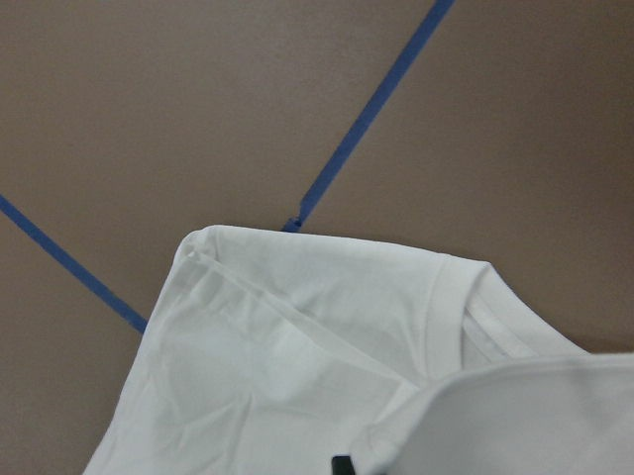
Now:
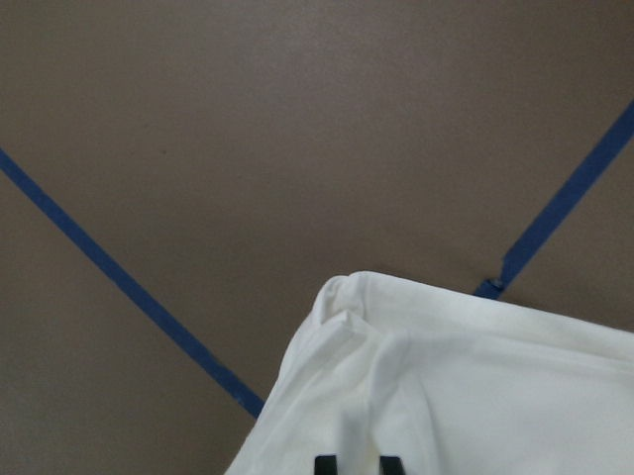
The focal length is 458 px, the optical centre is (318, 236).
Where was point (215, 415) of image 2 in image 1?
[113, 334]
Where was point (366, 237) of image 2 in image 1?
[212, 195]
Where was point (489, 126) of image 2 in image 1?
[289, 111]
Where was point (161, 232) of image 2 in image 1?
[72, 203]
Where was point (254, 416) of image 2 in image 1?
[140, 331]
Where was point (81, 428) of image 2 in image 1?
[19, 355]
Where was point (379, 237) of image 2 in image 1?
[221, 195]
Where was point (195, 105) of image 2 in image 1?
[93, 107]
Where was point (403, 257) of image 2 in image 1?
[237, 208]
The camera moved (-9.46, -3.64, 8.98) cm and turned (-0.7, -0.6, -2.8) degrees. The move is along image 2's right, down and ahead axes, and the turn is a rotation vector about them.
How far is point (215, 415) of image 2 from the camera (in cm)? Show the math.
In image 1: (113, 334)
Lens distortion: small
With the camera's turn undone = (113, 334) rotated by (0.7, 0.6, 2.8) degrees = (115, 318)
Disparity in x = 115 - 215 = -100 px
Pixels from centre = 115 - 318 = -203 px
Depth = (focal length * move right - pixels from centre * move ahead) / disparity = (458 * (-9.46) - (-203) * 8.98) / (-100) = (-4332.68 - (-1822.94)) / (-100) = -2509.74 / (-100) = 25.1 cm
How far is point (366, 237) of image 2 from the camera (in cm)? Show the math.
In image 1: (212, 195)
Lens distortion: small
With the camera's turn undone = (212, 195) rotated by (0.7, 0.6, 2.8) degrees = (219, 184)
Disparity in x = 219 - 366 = -147 px
Pixels from centre = 219 - 318 = -99 px
Depth = (focal length * move right - pixels from centre * move ahead) / disparity = (458 * (-9.46) - (-99) * 8.98) / (-147) = (-4332.68 - (-889.02)) / (-147) = -3443.66 / (-147) = 23.4 cm
